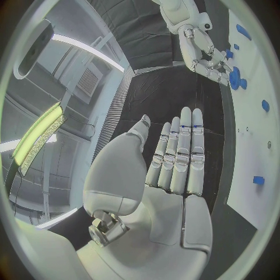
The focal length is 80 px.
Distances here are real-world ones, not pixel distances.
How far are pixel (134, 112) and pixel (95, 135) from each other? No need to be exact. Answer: 1.2 m
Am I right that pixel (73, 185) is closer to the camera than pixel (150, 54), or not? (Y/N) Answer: N
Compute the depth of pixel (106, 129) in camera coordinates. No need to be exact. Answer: 1.4 m
